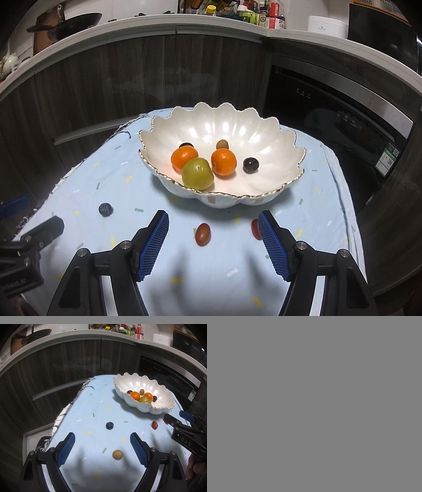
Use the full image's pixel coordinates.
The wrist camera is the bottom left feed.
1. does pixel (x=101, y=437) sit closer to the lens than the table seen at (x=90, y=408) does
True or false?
true
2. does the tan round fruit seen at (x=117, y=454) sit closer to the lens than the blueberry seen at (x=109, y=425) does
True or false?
true
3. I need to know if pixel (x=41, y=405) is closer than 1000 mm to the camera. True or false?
true
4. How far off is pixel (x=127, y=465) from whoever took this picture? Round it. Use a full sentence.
The camera is separated from pixel (x=127, y=465) by 14 cm.
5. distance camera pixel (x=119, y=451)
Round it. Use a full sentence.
Measured from the camera, pixel (x=119, y=451) is 16 cm away.
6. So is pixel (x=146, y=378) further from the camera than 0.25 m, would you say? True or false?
true
